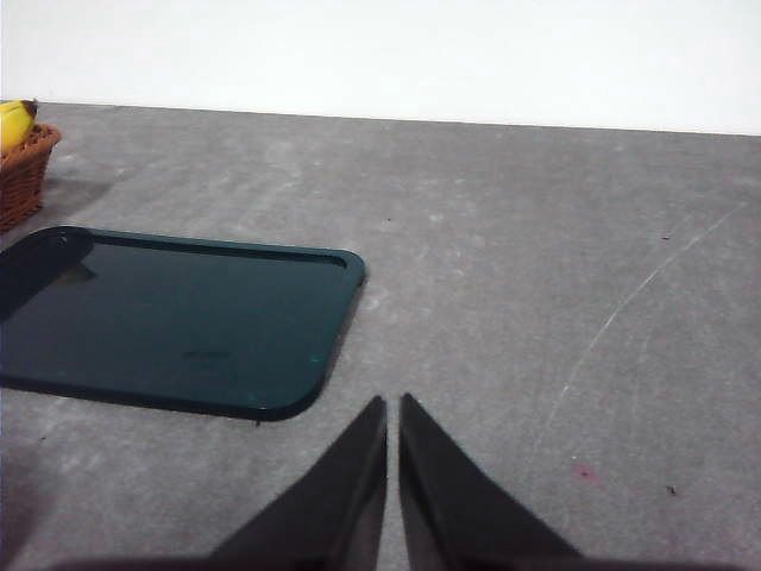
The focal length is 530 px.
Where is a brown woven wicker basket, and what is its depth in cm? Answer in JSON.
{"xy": [25, 163], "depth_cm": 43.4}
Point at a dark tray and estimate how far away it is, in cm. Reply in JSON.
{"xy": [199, 326], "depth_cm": 33.4}
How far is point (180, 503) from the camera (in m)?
0.23
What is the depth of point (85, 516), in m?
0.23
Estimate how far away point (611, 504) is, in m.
0.23
